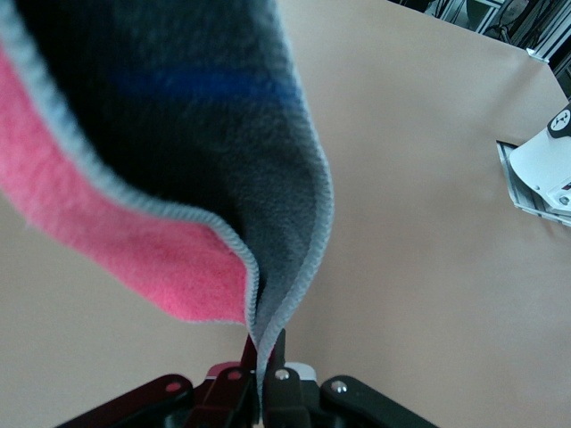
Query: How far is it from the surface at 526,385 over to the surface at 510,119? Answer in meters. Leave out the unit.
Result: 0.658
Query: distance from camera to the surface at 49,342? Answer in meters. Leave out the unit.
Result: 0.331
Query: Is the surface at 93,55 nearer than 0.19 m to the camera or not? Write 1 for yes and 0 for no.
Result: 1
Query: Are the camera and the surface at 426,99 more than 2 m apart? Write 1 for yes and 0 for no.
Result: 0
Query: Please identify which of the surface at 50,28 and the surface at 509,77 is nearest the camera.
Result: surface at 50,28
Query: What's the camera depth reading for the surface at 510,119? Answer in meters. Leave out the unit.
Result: 0.833
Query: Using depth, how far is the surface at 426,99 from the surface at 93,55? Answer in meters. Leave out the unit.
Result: 0.817
